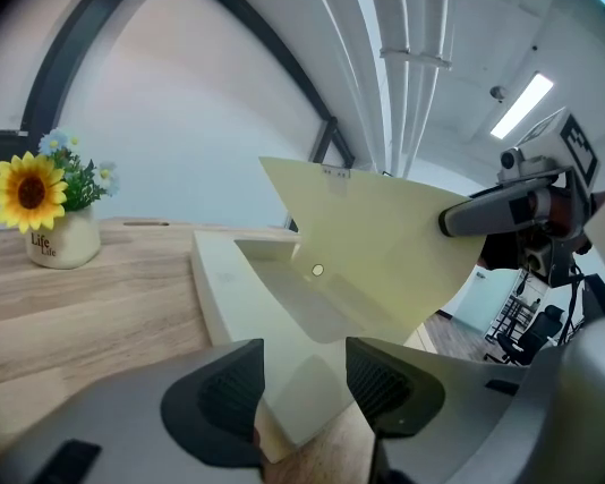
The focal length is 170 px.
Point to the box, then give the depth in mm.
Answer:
[256, 304], 131 mm

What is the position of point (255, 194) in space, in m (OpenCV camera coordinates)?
(-0.321, -0.328, 1.138)

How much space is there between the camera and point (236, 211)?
105.1 centimetres

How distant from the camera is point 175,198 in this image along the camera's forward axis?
690 mm

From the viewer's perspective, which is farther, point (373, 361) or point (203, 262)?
point (203, 262)

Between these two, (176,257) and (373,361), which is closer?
(373,361)

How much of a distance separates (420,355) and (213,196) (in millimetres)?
1022

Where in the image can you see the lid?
[369,254]

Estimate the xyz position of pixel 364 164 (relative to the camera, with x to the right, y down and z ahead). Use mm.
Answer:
(812, -1041, 2111)

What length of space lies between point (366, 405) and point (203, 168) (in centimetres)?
97.6

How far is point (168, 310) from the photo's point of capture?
0.163 meters

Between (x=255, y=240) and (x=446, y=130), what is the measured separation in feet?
13.232

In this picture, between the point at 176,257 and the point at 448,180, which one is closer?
the point at 176,257

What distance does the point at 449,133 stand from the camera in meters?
2.305

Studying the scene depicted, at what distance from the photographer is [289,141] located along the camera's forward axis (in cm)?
117.7

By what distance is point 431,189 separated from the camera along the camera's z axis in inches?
4.94

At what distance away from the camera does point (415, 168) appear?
2671 millimetres

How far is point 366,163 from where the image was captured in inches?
82.55

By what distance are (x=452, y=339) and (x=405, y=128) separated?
3.082m
